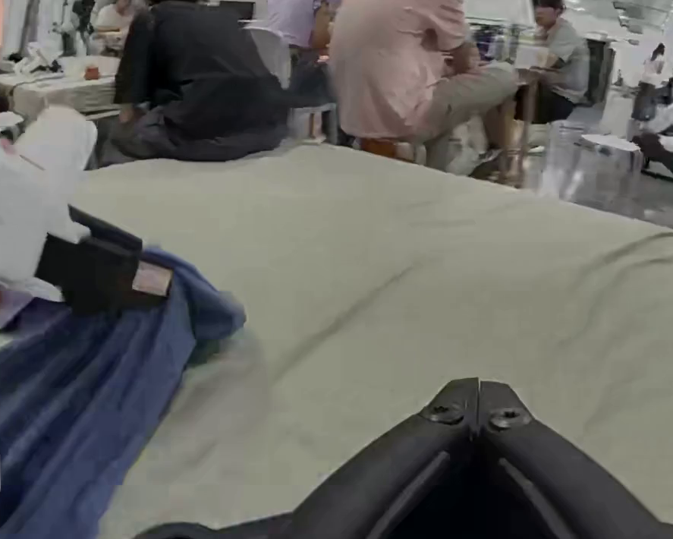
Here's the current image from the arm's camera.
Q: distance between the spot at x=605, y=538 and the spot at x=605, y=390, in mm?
approx. 417 millimetres
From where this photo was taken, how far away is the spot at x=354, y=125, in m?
approx. 1.40 metres
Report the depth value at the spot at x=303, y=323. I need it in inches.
approx. 20 inches
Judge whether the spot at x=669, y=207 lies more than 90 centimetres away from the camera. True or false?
true
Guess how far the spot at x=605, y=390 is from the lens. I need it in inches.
approx. 15 inches
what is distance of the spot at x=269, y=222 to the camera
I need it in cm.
approx. 75 centimetres
